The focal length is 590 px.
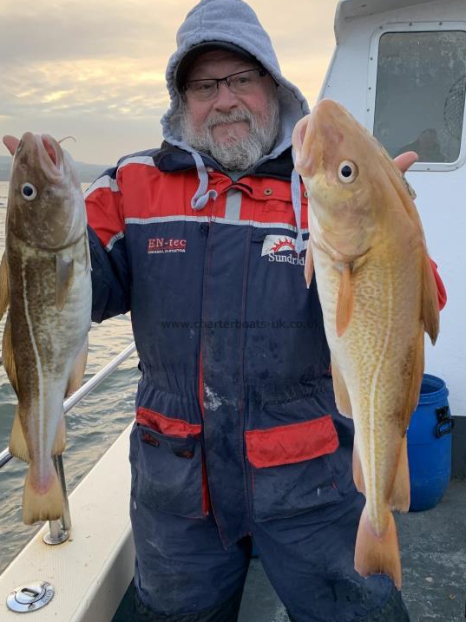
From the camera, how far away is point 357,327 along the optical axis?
1596 millimetres

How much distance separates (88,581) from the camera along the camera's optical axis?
93.8 inches

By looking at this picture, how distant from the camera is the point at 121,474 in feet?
10.5

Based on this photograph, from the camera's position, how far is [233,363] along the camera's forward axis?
2161 millimetres

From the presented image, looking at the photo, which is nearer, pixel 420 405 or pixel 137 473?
pixel 137 473

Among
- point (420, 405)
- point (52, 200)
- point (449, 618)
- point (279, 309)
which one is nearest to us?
point (52, 200)

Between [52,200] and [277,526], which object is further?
[277,526]

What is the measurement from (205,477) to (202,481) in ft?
0.06

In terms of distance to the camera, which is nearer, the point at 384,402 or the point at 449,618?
the point at 384,402

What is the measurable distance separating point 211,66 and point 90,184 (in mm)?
719

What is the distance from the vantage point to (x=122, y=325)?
12.4m

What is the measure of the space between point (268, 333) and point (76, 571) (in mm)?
1300

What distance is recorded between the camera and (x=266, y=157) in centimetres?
234

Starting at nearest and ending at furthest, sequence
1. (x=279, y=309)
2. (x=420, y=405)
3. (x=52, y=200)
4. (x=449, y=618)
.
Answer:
1. (x=52, y=200)
2. (x=279, y=309)
3. (x=449, y=618)
4. (x=420, y=405)

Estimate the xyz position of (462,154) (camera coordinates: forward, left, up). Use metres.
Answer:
(4.35, -1.68, 1.15)

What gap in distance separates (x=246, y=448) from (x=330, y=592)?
627 millimetres

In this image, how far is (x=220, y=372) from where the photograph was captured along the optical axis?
2166mm

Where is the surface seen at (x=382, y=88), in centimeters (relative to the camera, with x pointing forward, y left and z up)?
(449, -113, 168)

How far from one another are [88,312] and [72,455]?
7047 mm

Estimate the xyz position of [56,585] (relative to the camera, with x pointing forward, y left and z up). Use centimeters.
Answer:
(236, 71, -110)

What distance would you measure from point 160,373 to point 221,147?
0.96m

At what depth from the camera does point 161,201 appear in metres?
2.30

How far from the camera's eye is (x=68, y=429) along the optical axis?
8.81 m
